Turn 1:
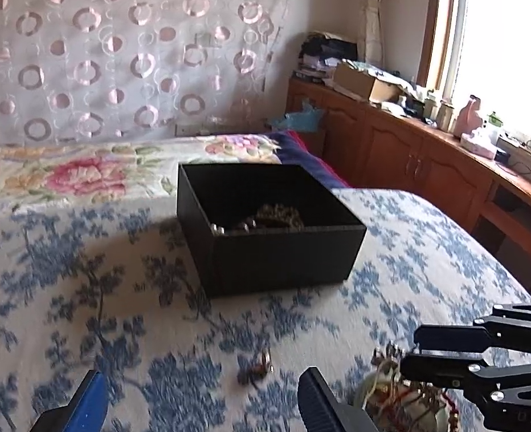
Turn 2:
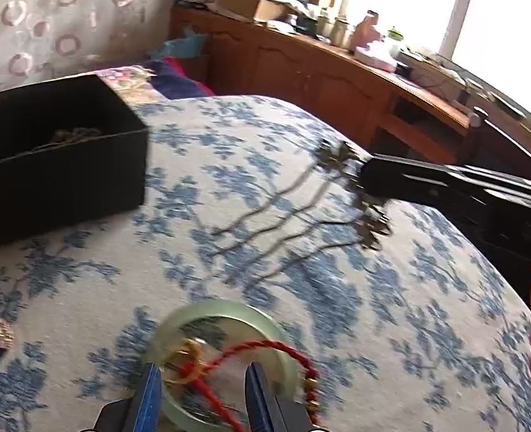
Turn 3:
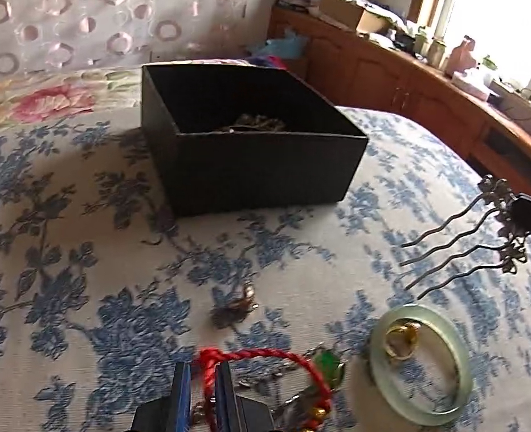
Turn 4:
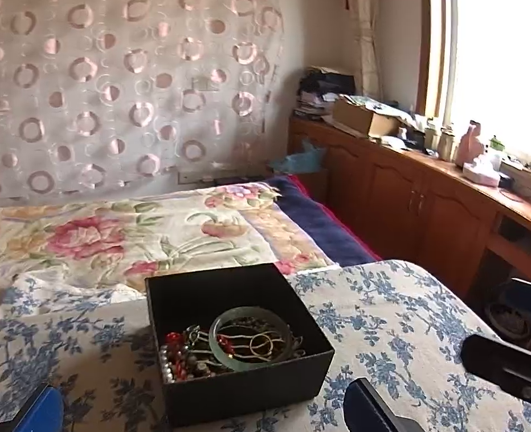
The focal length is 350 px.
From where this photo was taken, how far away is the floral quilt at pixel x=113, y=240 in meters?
about 1.047 m
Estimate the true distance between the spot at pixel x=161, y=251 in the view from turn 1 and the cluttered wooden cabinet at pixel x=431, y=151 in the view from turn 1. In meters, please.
about 1.448 m
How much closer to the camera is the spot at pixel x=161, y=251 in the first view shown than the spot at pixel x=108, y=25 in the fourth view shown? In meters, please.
1.320 m
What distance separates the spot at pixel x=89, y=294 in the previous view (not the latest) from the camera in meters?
about 0.152 m
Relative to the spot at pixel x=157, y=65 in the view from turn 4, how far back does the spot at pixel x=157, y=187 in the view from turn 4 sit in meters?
about 0.284 m
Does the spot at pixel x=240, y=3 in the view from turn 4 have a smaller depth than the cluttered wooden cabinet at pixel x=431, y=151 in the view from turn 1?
no
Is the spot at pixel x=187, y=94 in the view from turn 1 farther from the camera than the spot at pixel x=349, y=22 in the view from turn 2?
yes
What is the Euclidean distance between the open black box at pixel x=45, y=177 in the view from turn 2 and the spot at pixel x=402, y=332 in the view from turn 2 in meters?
about 0.227 m
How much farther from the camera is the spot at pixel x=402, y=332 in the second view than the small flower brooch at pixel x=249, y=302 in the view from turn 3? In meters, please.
0.035 m
